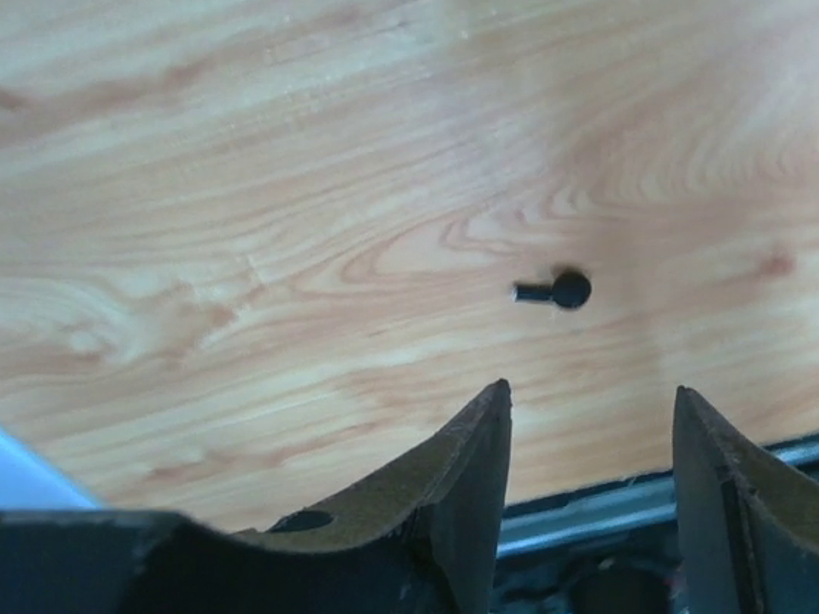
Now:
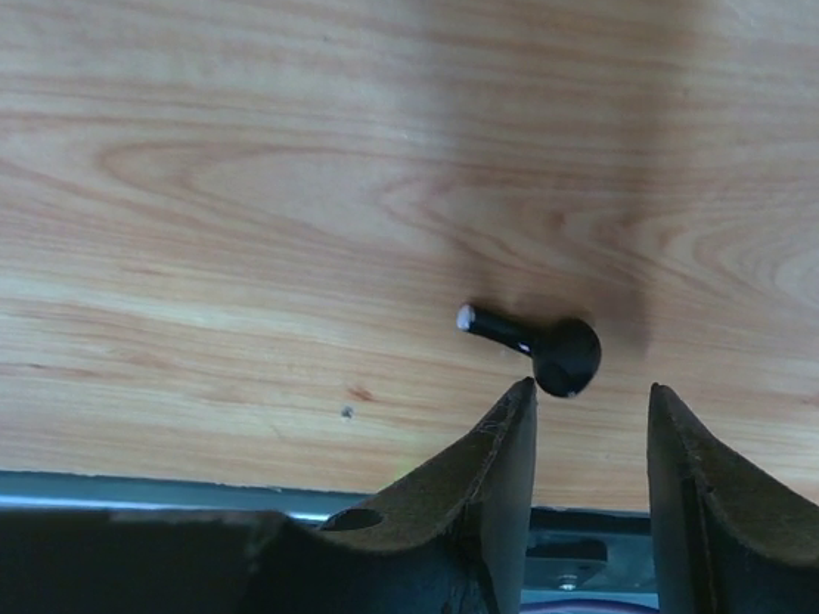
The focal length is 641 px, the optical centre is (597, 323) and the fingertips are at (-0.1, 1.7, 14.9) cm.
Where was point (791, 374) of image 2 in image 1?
[725, 257]
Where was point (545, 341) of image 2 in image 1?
[554, 292]
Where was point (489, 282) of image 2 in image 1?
[516, 268]
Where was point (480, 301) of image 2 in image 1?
[519, 282]
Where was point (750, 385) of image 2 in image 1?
[708, 278]
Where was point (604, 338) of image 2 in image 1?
[590, 277]
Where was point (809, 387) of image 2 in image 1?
[746, 263]
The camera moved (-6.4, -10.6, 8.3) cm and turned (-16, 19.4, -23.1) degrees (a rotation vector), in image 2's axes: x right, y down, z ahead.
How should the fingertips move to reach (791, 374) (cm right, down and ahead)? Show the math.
Match in image 1: (725, 257)
Lens distortion: small
Corrected for the turn = (725, 257) rotated by (16, -19.4, 23.1) degrees = (565, 87)
Parallax in y = 87 − 374 = -287 px
Pixels from centre = 87 − 323 = -236 px
Depth = (focal length × move down − pixels from centre × move ahead) ÷ parallax = (641 × (-10.6) − (-236) × 8.3) ÷ (-287) = (-6794.6 − (-1958.8)) ÷ (-287) = -4835.8 ÷ (-287) = 16.8 cm
Right of the camera = (x − centre x) × depth ÷ focal length = (791 − 597) × 16.8 ÷ 641 = 5.1 cm
Down from the camera = (y − centre y) × depth ÷ focal length = (374 − 323) × 16.8 ÷ 641 = 1.3 cm
Offset = (right, down, depth) − fingertips = (5.1, 1.3, 16.8) − (-0.1, 1.7, 14.9) = (5.2, -0.4, 1.9) cm
If I closed now, would that point be between the fingertips? no
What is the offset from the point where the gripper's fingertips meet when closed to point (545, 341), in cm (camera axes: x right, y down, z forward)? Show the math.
Match in image 1: (554, 292)
Lens distortion: small
Corrected for the turn = (554, 292) rotated by (16, -19.4, 23.1) degrees = (375, 33)
Parallax in y = 33 − 341 = -308 px
Pixels from centre = 33 − 323 = -290 px
Depth = (focal length × move down − pixels from centre × move ahead) ÷ parallax = (641 × (-10.6) − (-290) × 8.3) ÷ (-308) = (-6794.6 − (-2407)) ÷ (-308) = -4387.6 ÷ (-308) = 14.2 cm
Right of the camera = (x − centre x) × depth ÷ focal length = (545 − 597) × 14.2 ÷ 641 = -1.2 cm
Down from the camera = (y − centre y) × depth ÷ focal length = (341 − 323) × 14.2 ÷ 641 = 0.4 cm
Offset = (right, down, depth) − fingertips = (-1.2, 0.4, 14.2) − (-0.1, 1.7, 14.9) = (-1.1, -1.3, -0.7) cm
If I closed now, would that point be between the fingertips? maybe
